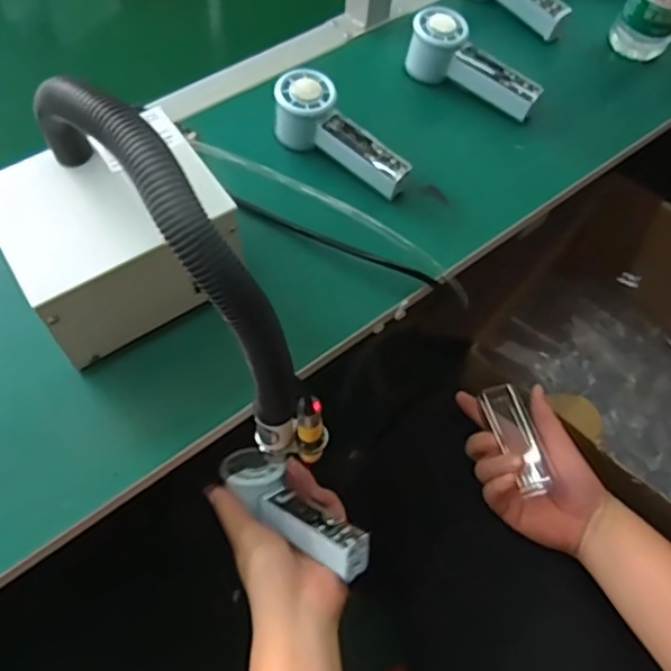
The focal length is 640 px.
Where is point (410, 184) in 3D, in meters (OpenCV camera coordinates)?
(0.072, -0.145, 0.601)

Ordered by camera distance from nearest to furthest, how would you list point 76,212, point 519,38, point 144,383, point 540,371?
point 76,212, point 144,383, point 519,38, point 540,371

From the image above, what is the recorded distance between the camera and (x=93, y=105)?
0.36 meters

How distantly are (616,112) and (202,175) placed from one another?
55.8 centimetres

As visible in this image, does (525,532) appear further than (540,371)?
No

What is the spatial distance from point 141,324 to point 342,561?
24.5 cm

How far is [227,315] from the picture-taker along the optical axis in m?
0.38

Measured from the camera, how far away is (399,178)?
0.58 m

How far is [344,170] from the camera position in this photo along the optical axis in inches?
24.51

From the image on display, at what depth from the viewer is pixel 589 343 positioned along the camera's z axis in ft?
3.26

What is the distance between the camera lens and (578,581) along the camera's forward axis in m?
0.61

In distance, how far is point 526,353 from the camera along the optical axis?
97.7 centimetres

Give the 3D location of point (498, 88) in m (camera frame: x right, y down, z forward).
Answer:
(0.169, -0.258, 0.647)

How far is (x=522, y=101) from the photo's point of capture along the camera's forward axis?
645 millimetres

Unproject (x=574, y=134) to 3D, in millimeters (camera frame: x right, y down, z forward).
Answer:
(299, -253, 787)

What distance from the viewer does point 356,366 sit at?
0.82m

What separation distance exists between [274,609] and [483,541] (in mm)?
269

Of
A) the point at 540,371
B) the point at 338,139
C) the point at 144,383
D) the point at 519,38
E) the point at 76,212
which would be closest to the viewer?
the point at 76,212

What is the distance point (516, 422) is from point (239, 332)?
369 millimetres

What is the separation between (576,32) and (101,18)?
0.69 m

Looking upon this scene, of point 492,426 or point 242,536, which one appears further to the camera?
point 492,426

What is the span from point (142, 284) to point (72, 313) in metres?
0.06
